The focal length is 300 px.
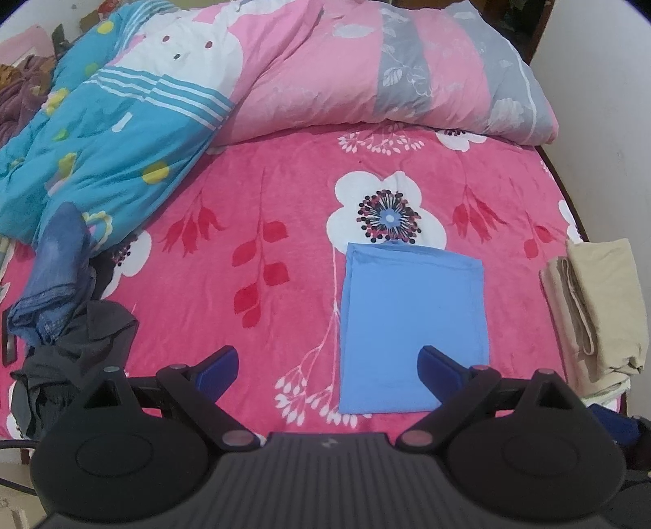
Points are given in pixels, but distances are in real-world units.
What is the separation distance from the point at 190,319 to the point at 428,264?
43.9cm

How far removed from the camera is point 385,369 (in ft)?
1.505

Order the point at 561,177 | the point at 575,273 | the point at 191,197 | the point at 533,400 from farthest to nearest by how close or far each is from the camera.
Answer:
the point at 561,177, the point at 191,197, the point at 575,273, the point at 533,400

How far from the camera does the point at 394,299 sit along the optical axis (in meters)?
0.503

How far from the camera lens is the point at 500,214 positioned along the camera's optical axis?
58.9 centimetres

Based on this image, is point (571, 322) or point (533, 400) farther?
point (571, 322)

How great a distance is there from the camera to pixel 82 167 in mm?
452

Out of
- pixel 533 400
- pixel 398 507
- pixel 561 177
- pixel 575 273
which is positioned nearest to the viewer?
pixel 398 507

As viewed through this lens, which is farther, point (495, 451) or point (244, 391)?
point (244, 391)

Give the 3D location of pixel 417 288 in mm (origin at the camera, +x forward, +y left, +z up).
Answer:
(509, -156, -17)

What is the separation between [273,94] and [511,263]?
63.0 cm

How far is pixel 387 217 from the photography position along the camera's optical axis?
1.915 feet

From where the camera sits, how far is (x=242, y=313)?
1.652 feet

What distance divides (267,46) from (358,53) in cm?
21.1

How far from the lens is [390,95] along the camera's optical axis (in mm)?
579

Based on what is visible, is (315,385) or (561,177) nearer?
(315,385)

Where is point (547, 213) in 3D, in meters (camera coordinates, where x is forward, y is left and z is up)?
(0.598, -0.549, 0.162)

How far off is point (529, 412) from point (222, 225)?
0.596m

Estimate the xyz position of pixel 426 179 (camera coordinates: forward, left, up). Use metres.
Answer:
(0.625, -0.220, 0.222)

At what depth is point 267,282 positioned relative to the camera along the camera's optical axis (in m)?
0.528

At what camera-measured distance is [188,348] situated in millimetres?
476

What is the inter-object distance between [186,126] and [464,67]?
694 mm

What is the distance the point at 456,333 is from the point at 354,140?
482 millimetres
